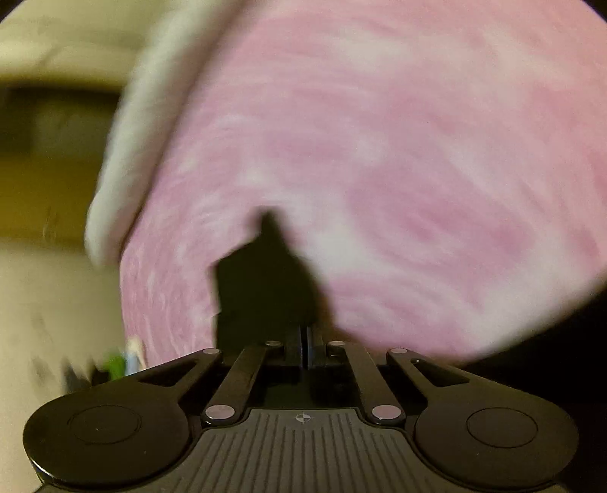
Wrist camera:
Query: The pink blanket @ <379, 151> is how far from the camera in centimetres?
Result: ~9.7 centimetres
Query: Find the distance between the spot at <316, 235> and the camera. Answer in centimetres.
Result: ~12.2 centimetres
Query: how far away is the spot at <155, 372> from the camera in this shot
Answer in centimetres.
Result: ~7.2 centimetres
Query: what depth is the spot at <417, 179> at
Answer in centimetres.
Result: ~8.5 centimetres
